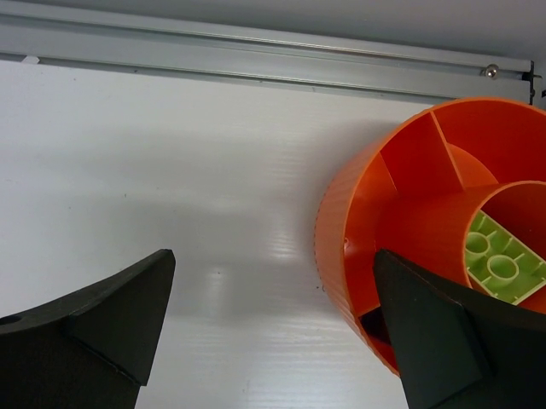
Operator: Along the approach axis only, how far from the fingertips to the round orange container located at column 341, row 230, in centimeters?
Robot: 1.1 cm
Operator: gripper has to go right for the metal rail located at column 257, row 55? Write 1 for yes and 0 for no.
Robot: 0
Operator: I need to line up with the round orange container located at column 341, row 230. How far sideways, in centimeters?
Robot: Right by 3.1 cm
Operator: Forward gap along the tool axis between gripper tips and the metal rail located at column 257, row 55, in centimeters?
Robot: 18.6 cm
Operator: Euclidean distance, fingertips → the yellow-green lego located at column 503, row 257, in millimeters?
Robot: 110 mm
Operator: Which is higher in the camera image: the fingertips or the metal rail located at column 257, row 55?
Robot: The metal rail located at column 257, row 55
